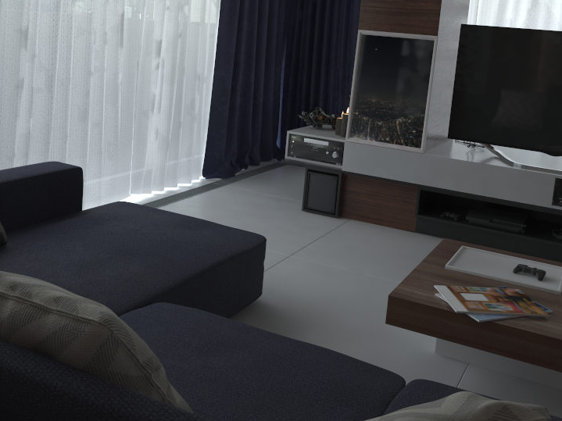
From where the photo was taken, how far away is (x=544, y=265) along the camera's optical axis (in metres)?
2.78

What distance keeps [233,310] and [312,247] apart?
3.72 feet

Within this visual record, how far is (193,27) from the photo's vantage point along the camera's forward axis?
15.4 ft

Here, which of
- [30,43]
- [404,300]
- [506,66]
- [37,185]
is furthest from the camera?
[506,66]

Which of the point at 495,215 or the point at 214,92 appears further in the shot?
the point at 214,92

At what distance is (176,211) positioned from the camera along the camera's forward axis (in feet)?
14.1

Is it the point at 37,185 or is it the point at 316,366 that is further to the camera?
the point at 37,185

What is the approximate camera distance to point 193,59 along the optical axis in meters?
4.74

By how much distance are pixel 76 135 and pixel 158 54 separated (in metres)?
0.80

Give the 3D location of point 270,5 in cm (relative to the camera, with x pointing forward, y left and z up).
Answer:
(556, 8, 169)

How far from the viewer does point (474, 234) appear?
415 cm

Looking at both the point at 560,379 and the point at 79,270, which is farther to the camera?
the point at 560,379

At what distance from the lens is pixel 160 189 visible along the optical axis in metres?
4.69

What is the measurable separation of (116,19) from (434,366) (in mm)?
2595

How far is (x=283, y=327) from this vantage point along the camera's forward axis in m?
2.85

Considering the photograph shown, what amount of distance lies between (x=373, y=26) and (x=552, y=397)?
244cm

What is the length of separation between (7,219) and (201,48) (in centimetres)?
236

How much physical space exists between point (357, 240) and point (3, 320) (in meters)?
2.96

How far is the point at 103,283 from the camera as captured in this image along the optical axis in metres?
2.26

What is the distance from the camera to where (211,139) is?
518cm

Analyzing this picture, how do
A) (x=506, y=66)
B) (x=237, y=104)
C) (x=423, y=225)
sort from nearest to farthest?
(x=506, y=66) < (x=423, y=225) < (x=237, y=104)

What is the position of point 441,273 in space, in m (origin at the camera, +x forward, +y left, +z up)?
(2.60, -0.59, -0.23)

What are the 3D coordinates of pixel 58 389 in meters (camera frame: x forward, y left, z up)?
(1.14, 0.35, -0.28)
